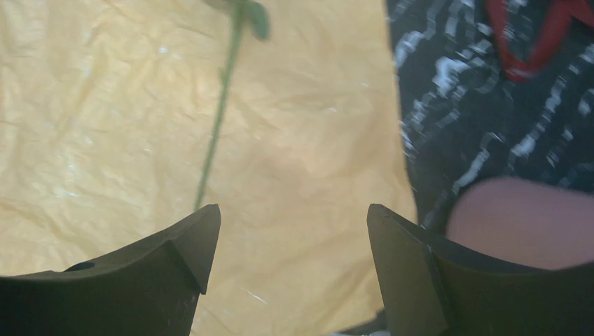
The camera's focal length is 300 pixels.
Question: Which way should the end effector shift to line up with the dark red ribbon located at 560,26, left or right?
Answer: Right

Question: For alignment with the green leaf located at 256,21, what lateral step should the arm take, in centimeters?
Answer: 3.5 centimeters left

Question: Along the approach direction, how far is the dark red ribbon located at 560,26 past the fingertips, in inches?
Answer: 9.5 inches

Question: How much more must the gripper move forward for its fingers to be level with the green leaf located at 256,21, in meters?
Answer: 0.219 meters

